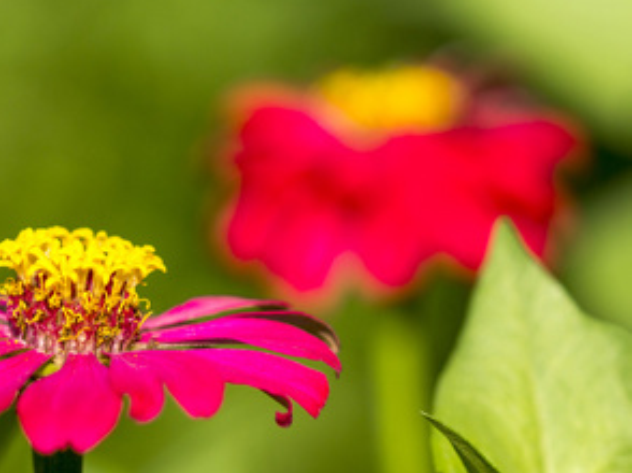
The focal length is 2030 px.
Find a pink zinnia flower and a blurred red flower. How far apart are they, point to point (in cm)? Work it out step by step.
Pink zinnia flower: pixel (59, 349), depth ≈ 21.7 cm
Blurred red flower: pixel (388, 177), depth ≈ 33.6 cm
Difference in the image plane ≈ 5.4 cm
Depth difference = 33.6 − 21.7 = 11.9 cm
Distance = √(difference in the image plane² + depth difference²) = √(5.4² + 11.9²) = 13.1 cm
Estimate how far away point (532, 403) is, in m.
0.21
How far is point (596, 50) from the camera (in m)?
0.41
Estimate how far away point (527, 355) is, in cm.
21.5
